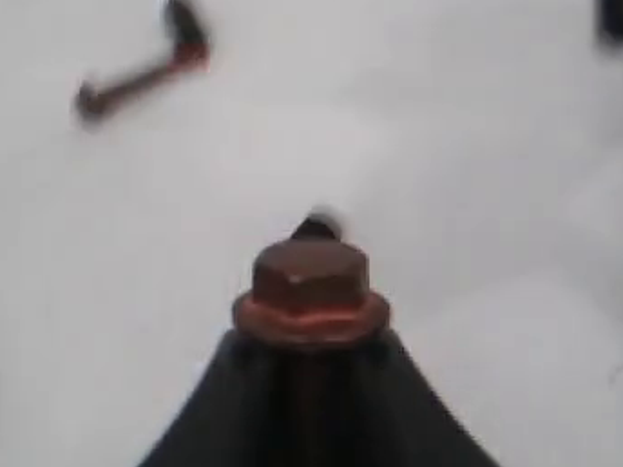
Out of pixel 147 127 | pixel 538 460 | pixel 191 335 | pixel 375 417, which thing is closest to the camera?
pixel 375 417

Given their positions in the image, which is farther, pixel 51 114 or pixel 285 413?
pixel 51 114

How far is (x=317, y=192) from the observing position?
444mm

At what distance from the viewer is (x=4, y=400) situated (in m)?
0.367

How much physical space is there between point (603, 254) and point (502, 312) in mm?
61

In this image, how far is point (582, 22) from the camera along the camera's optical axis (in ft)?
1.785

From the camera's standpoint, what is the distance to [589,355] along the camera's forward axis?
375 mm

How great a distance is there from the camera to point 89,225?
0.433 m

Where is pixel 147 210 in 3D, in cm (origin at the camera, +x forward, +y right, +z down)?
(43.9, -8.1, -1.1)

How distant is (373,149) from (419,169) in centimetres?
2.7

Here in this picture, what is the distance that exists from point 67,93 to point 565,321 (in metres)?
0.297

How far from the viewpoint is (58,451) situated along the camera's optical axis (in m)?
0.351

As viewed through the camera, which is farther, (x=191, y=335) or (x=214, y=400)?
(x=191, y=335)

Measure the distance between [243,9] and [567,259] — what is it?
268mm

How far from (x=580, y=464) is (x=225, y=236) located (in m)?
0.182

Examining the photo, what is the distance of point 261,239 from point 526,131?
15.8 centimetres

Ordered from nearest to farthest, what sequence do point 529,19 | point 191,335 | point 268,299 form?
point 268,299 → point 191,335 → point 529,19

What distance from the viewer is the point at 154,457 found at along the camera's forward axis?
0.087 m

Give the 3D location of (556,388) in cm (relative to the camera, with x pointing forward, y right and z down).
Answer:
(36.6, 9.7, 6.1)

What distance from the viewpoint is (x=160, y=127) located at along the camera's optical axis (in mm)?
481

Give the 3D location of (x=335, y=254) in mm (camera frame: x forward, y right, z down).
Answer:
(116, 3, 3)

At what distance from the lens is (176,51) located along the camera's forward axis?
52.5 cm

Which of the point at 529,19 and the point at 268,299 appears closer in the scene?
the point at 268,299
